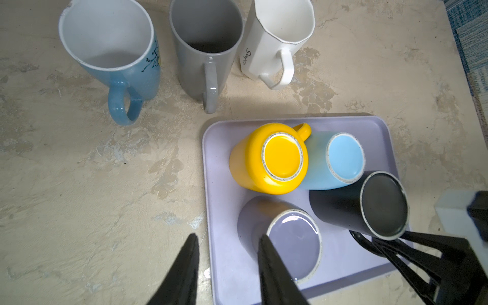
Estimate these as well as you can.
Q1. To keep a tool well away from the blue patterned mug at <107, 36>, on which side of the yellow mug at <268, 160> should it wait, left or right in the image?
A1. Right

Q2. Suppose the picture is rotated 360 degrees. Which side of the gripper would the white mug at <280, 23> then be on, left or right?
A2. Right

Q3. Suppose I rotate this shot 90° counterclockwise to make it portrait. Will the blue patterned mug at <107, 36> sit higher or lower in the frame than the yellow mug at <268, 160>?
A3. Lower

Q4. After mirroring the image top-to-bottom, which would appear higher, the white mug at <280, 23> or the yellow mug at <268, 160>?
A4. The yellow mug

